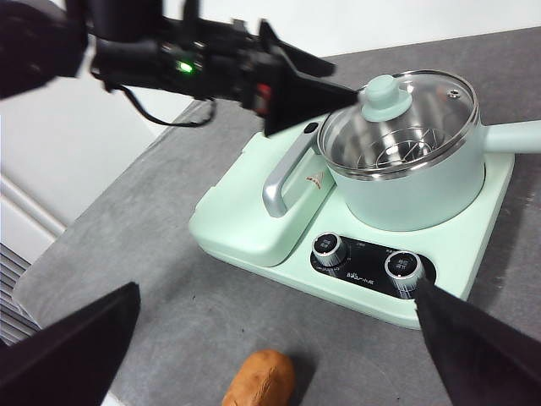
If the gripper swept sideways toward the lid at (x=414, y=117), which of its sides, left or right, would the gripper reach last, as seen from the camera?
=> Right.
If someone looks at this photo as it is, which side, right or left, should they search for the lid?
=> Right.
